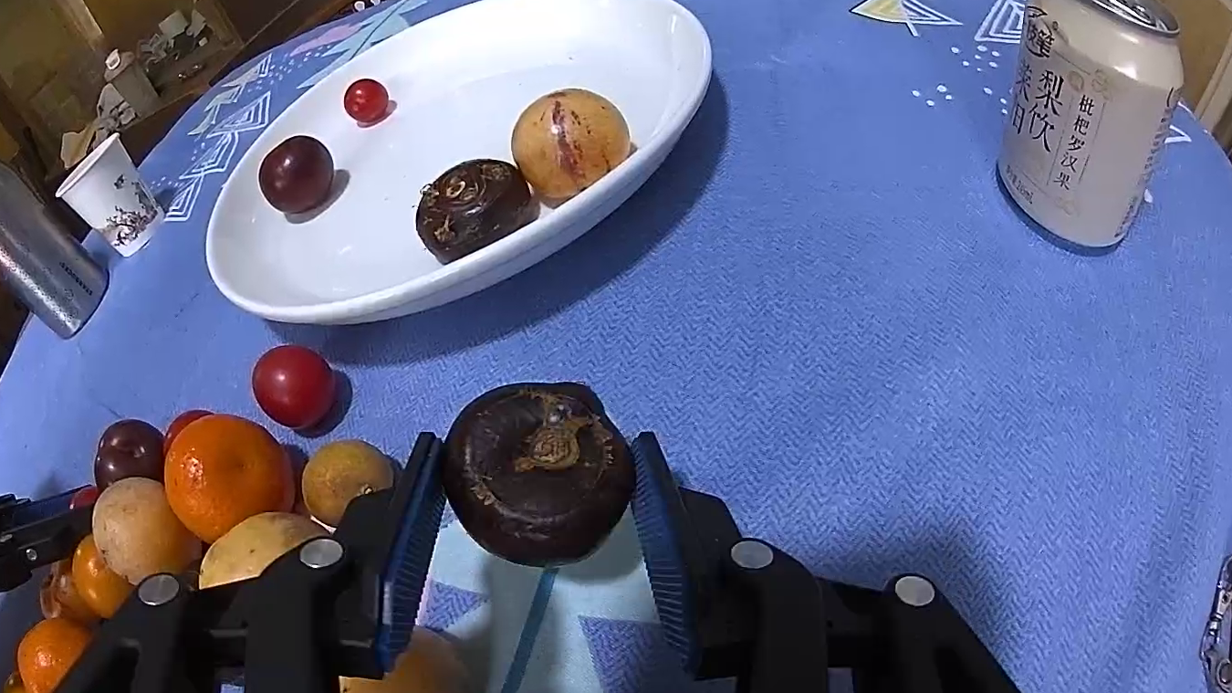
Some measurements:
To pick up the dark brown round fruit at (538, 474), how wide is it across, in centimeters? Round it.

Probably around 4 centimeters.

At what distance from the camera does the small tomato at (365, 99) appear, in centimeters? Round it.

Estimated at 31 centimeters.

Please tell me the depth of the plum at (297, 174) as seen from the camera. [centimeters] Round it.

Depth: 25 centimeters.

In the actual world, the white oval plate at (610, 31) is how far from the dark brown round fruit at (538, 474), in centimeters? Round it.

25 centimeters or so.

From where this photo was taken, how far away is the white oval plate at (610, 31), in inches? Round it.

The depth is 11 inches.

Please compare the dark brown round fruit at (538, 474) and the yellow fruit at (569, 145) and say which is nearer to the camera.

The dark brown round fruit.

